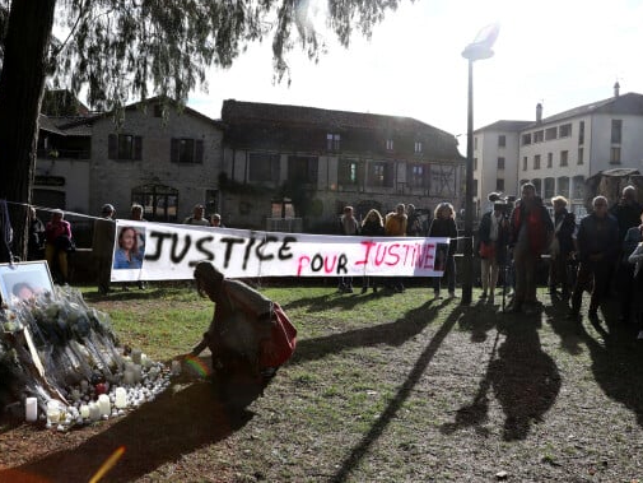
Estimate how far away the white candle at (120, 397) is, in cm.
473.0
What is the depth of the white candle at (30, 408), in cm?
432.4
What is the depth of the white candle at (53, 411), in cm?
430.1
